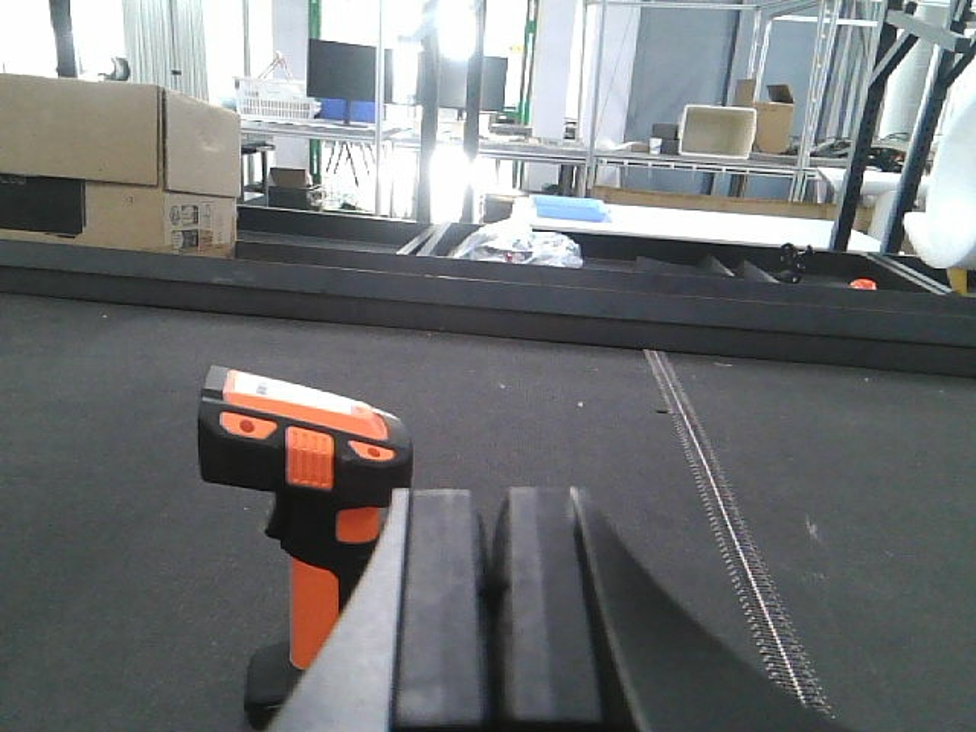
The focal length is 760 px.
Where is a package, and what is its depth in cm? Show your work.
Pixel: (119, 166)
Opposite edges: (111, 248), (123, 82)
Apparent span = √((123 − 111)² + (248 − 82)²) = 166 px
Actual span ≈ 22.3 cm
Depth = focal length × actual span / apparent span = 760 × 22.3 / 166 = 102.1 cm
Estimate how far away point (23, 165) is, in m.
1.04
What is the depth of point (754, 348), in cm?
100.2
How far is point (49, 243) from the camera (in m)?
1.04
